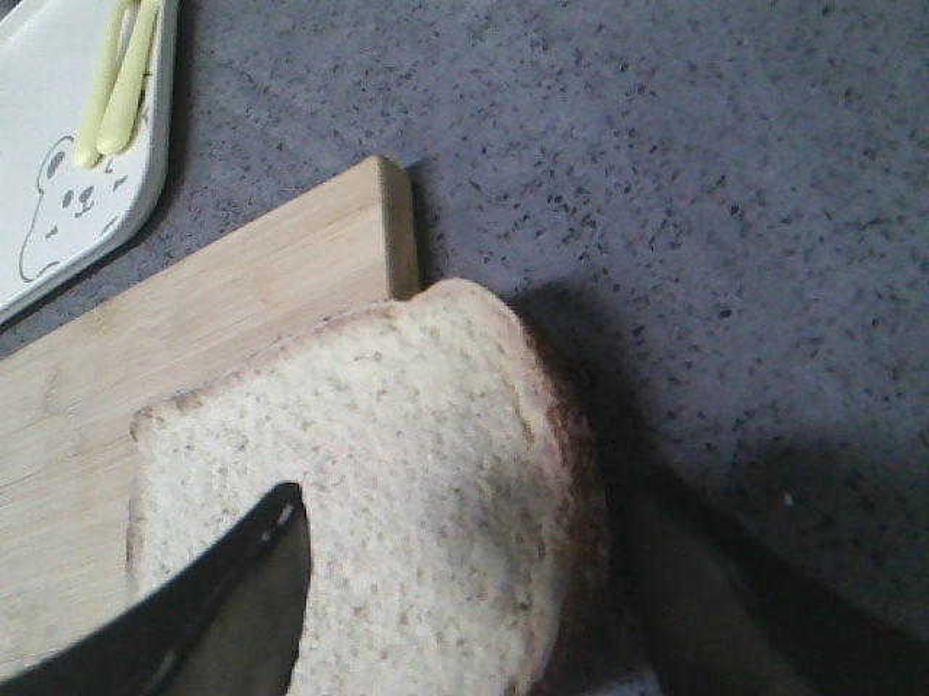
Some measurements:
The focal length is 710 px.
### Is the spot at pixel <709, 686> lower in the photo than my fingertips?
Yes.

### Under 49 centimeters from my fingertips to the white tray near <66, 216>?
Yes.

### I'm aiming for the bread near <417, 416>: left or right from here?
Left.

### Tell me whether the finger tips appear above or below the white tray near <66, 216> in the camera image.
Below.

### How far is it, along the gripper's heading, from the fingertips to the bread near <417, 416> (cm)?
Roughly 4.9 centimeters.

